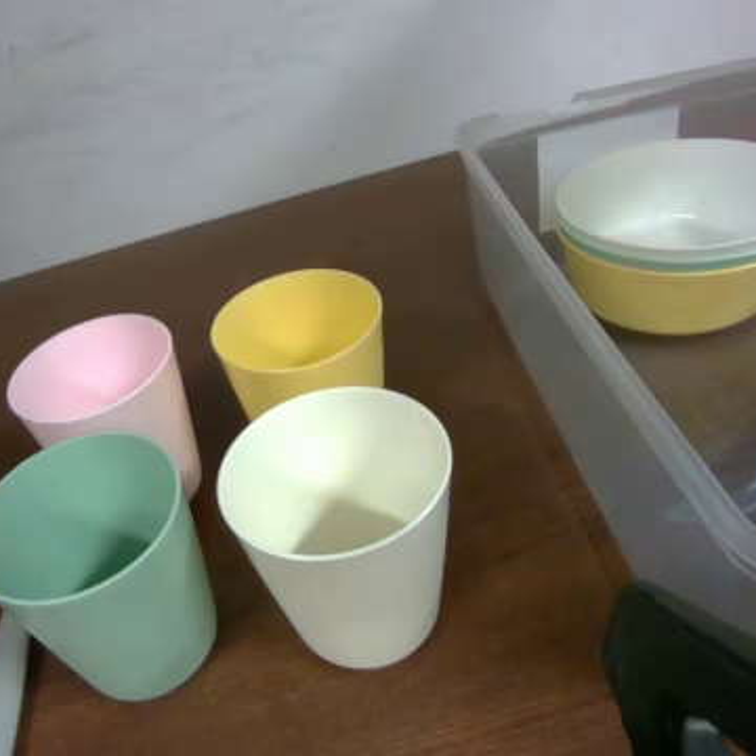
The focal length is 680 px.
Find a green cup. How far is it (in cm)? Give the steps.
Pixel: (87, 565)
Opposite edges: (15, 468), (211, 646)
Span in the image = √((211 - 15)² + (646 - 468)²) = 265 px
Actual span ≈ 10.2 cm
Depth = focal length × actual span / span in the image = 680 × 10.2 / 265 = 26.2 cm
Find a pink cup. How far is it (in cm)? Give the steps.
Pixel: (97, 385)
Opposite edges: (27, 357), (187, 413)
Span in the image = √((187 - 27)² + (413 - 357)²) = 170 px
Actual span ≈ 8.0 cm
Depth = focal length × actual span / span in the image = 680 × 8.0 / 170 = 32.0 cm
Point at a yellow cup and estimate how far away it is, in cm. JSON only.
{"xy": [297, 328], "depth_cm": 33.6}
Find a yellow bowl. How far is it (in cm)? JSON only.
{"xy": [670, 303], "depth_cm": 32.2}
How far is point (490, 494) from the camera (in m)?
0.306
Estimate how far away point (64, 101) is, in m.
0.532
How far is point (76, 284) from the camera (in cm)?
57.3
